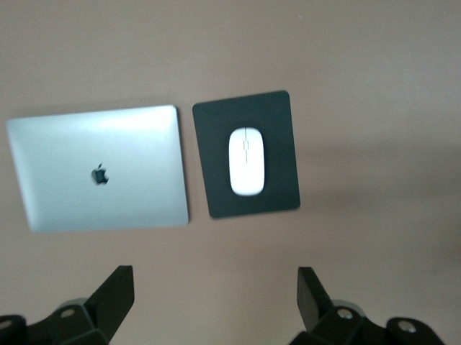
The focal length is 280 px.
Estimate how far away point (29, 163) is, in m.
0.501
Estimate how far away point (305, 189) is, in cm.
49.2
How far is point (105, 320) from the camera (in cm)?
12.1
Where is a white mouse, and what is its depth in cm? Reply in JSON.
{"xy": [245, 140], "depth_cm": 46.4}
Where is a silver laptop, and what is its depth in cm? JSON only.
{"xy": [96, 170], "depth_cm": 49.6}
